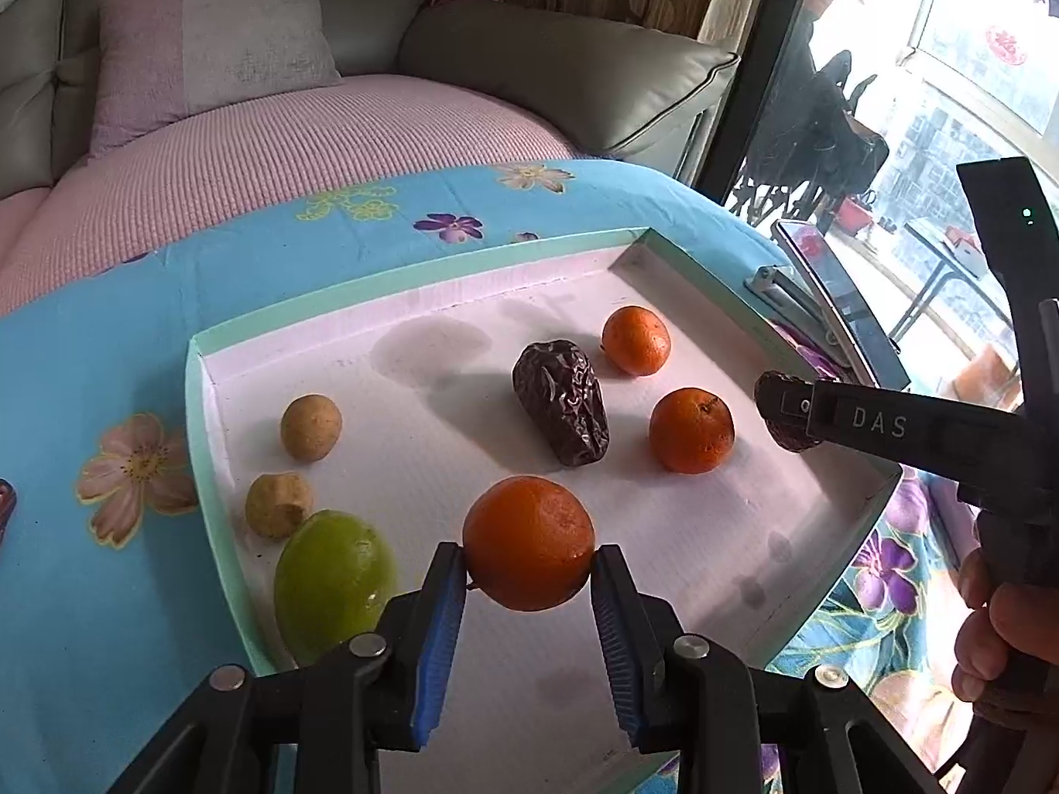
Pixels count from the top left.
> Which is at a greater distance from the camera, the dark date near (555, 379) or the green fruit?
the dark date
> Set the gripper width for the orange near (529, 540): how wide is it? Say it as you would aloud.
thirty-two millimetres
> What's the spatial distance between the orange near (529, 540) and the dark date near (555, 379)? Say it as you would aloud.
ninety-four millimetres
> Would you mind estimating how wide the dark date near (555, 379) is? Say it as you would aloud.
thirty-three millimetres
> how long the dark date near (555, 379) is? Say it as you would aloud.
fifty-four millimetres
